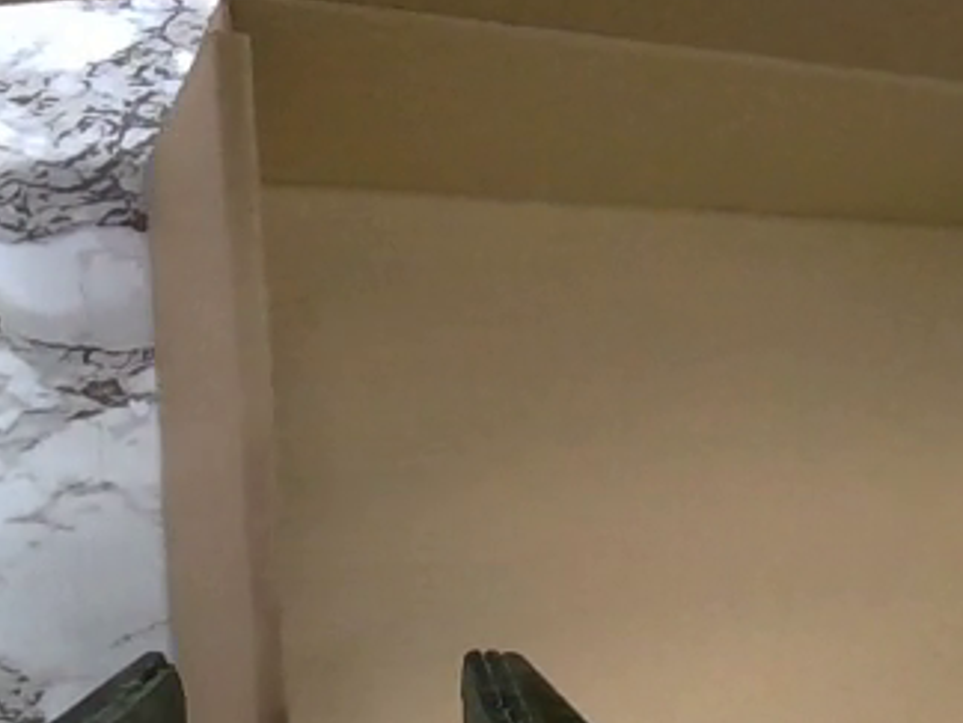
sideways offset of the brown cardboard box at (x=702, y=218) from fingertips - 81 mm right.
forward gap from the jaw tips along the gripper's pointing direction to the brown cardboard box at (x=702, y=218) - 139 mm.
